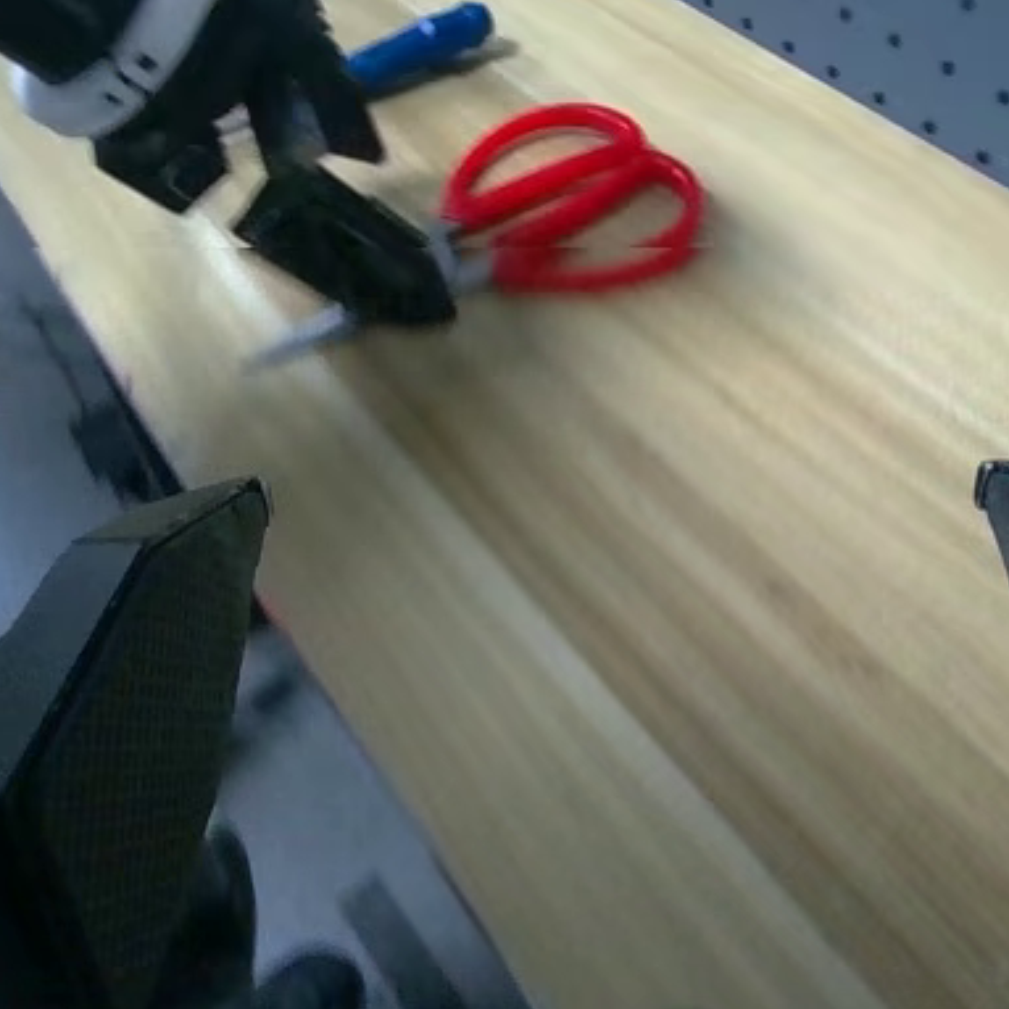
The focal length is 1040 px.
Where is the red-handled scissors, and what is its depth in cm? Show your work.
Position in the image: (530, 219)
Endpoints: (443, 200), (701, 195)
Size in pixels = sqrt((701 - 443)^2 + (200 - 195)^2) = 258 px
Actual size: about 9.0 cm
Depth = focal length * actual size / size in pixels = 1040 * 9.0 / 258 = 36.3 cm
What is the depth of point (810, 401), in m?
0.31
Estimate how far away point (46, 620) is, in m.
0.07
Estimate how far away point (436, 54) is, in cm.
42.1
